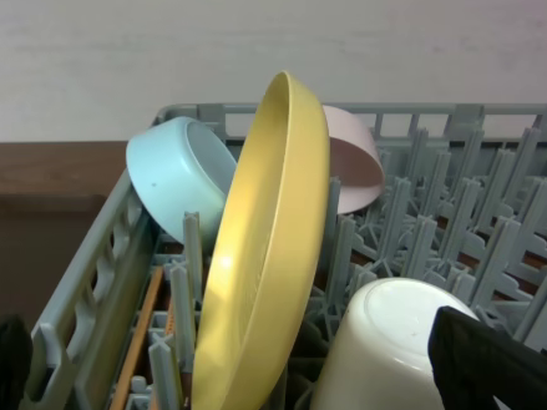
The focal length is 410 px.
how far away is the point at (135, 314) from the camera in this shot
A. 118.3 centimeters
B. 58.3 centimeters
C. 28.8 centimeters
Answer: C
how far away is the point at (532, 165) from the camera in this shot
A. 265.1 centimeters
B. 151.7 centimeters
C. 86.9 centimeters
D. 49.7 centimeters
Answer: D
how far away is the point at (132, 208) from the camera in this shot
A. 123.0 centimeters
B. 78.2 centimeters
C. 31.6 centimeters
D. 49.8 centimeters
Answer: C
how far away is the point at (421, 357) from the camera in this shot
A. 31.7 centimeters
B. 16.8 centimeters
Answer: B
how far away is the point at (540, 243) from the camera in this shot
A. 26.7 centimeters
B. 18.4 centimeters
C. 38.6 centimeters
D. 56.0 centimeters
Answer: C
